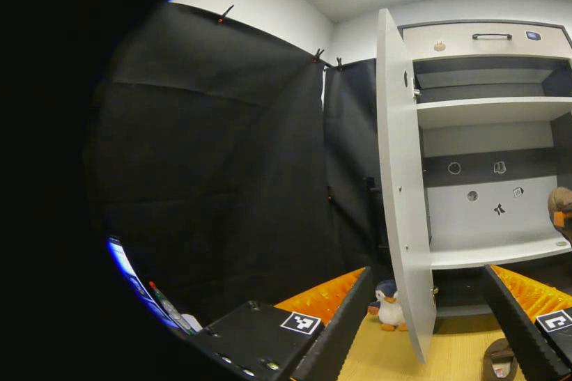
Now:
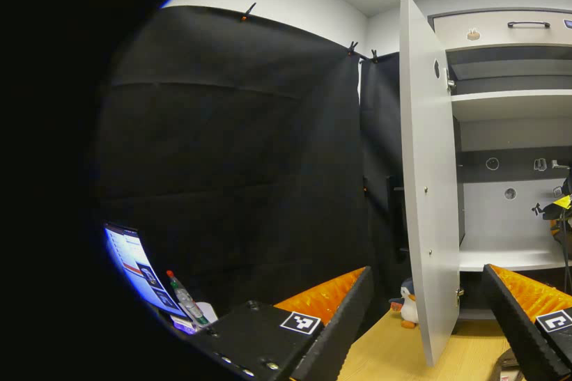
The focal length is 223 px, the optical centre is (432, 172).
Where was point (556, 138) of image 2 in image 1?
[513, 143]
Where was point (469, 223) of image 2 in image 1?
[435, 225]
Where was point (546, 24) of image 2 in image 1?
[508, 36]
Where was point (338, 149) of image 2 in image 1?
[302, 157]
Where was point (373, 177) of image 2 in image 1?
[337, 185]
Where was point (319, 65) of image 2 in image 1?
[286, 72]
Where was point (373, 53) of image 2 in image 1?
[338, 61]
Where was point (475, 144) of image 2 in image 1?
[436, 150]
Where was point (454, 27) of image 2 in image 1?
[421, 38]
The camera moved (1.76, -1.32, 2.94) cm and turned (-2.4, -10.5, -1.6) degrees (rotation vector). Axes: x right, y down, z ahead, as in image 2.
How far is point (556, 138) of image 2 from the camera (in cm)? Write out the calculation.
Same point in image 1: (513, 143)
Lens distortion: too large to triangulate
Depth by eye ≈ 65.5 cm
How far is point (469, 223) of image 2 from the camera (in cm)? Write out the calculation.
Same point in image 1: (435, 225)
Lens distortion: too large to triangulate
Depth by eye ≈ 72.0 cm
